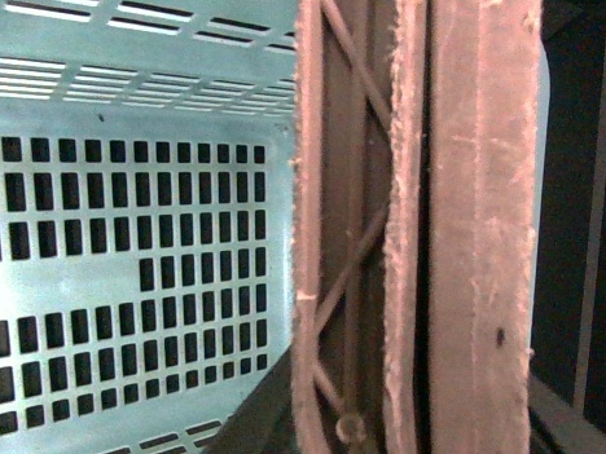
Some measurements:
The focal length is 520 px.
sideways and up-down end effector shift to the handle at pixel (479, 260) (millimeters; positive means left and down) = [-10, -31]
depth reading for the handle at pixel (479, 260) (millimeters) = 74
